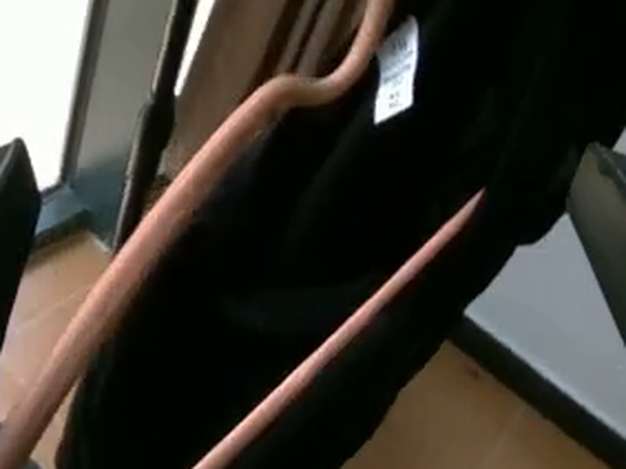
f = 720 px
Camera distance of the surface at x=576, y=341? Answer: Measured from the camera, the surface at x=576, y=341 is 1.52 m away.
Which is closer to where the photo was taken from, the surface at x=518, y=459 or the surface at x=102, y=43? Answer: Between the surface at x=518, y=459 and the surface at x=102, y=43, the one closer to the camera is the surface at x=102, y=43.
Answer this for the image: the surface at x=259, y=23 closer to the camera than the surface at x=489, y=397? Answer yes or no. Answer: yes
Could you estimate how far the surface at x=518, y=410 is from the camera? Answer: The camera sees the surface at x=518, y=410 at a depth of 1.61 m.
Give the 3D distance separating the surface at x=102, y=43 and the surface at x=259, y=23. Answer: As the crow flies, the surface at x=102, y=43 to the surface at x=259, y=23 is 0.28 m.
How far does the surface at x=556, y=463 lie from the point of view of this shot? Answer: The surface at x=556, y=463 lies at roughly 1.54 m from the camera.
